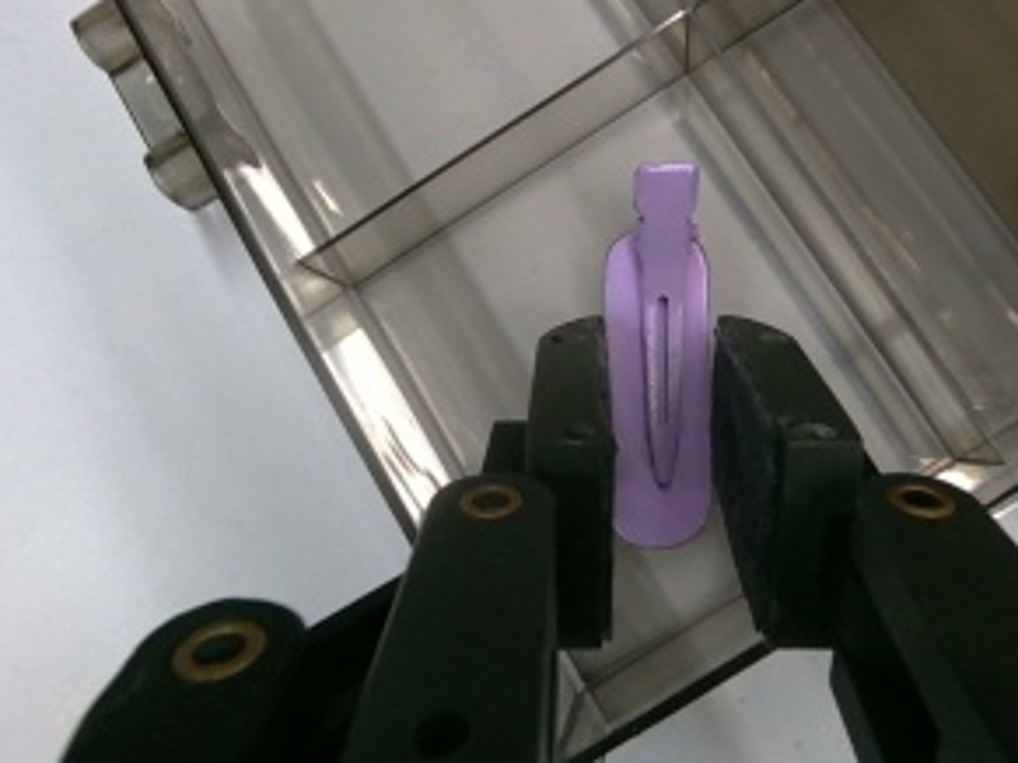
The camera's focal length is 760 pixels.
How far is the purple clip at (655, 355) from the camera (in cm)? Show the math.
Real size ≈ 1.2 cm
Edges: (610, 355), (708, 355)
Size in the image = 708 - 610 = 98 px
Depth = focal length * real size / size in the image = 760 * 1.2 / 98 = 9.3 cm
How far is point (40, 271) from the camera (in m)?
0.127
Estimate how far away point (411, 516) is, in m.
0.115
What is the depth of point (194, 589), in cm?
11.8
